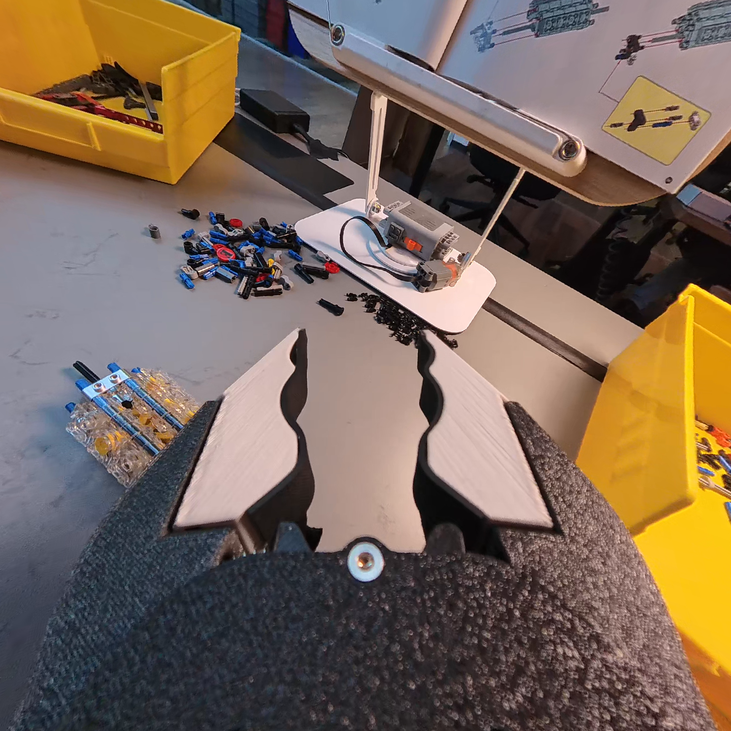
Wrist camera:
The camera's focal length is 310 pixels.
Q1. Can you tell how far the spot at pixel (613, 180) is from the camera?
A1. 212 mm

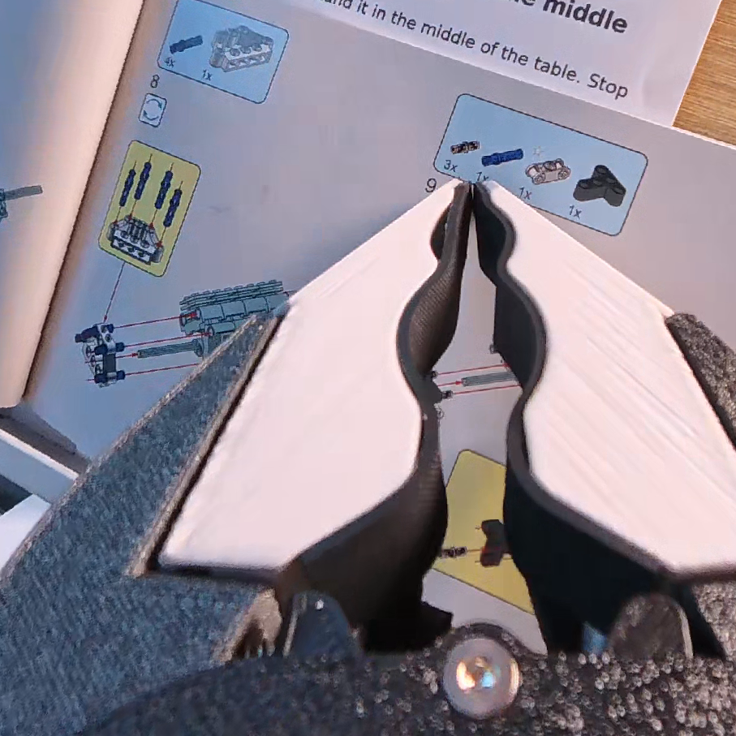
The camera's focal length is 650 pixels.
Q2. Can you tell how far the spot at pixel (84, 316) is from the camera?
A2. 188 mm

